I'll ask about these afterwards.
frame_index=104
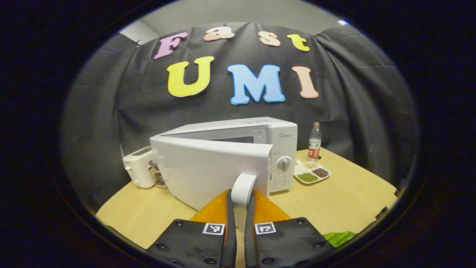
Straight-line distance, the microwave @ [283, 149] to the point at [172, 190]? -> It comes to 0.372 metres.
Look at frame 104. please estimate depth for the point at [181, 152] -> Its depth is about 0.191 metres.
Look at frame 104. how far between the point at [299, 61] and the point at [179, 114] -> I get 1.007 metres.
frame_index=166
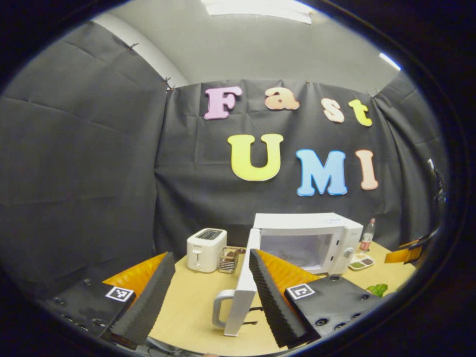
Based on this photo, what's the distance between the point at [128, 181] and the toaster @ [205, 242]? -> 0.556 metres
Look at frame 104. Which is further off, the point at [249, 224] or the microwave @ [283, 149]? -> That's the microwave @ [283, 149].
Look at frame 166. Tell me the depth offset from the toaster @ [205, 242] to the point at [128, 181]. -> The point at [128, 181] sits 0.140 metres further back.
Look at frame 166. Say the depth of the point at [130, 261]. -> Roughly 0.622 metres.
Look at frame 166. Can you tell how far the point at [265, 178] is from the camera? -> It's about 0.945 metres away.
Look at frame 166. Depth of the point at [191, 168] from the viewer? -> 0.972 metres.
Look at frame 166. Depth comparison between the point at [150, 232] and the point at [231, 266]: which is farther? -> The point at [150, 232] is further away.
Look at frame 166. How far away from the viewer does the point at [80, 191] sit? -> 0.410 metres or so.
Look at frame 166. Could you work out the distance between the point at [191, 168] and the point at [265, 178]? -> It comes to 0.467 metres.
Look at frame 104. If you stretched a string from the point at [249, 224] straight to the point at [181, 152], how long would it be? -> I get 0.170 metres.
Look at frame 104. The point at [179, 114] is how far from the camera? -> Somewhere near 0.691 metres.
